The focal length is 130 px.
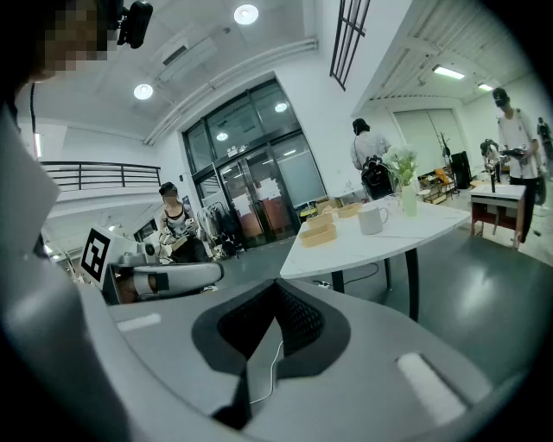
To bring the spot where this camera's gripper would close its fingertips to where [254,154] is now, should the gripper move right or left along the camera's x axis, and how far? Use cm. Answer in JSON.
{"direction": "left", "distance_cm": 59.6}

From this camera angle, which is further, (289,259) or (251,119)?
(251,119)

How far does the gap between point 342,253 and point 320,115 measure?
11.152 ft

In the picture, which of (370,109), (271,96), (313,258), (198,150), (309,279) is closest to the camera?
(313,258)

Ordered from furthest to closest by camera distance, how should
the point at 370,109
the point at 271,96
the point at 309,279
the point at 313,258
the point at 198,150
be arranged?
the point at 198,150
the point at 271,96
the point at 370,109
the point at 309,279
the point at 313,258

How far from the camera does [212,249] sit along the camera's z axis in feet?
11.41

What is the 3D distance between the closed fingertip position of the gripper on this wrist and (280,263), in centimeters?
226.1

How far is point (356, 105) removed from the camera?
2.04m

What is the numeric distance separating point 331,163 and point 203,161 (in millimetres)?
3705

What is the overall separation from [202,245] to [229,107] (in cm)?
417.1

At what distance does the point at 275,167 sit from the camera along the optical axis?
3222mm

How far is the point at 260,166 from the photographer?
3333 millimetres

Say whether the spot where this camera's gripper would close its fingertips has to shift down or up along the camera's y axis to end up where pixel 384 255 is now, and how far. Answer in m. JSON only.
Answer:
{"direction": "down", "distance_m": 0.062}

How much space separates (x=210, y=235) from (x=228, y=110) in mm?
3794

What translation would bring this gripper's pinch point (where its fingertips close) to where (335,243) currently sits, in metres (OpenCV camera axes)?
(0.237, 0.062, 0.374)

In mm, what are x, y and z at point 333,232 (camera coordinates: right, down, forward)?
(240, 76, 523)

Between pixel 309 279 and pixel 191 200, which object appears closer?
pixel 309 279

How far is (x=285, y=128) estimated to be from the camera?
299.8cm

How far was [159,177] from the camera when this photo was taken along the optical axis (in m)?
3.62

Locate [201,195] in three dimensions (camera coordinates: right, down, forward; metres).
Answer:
(-2.392, -0.607, 3.813)

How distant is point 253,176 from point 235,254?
2.18 metres

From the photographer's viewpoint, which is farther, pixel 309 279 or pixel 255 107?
pixel 255 107

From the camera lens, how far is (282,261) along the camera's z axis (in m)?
2.29

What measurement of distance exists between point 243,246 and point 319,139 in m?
3.43

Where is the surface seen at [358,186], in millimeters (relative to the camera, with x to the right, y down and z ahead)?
(1795, -632, 2589)

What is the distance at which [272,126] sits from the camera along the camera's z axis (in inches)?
123.99

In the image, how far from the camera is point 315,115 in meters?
2.60
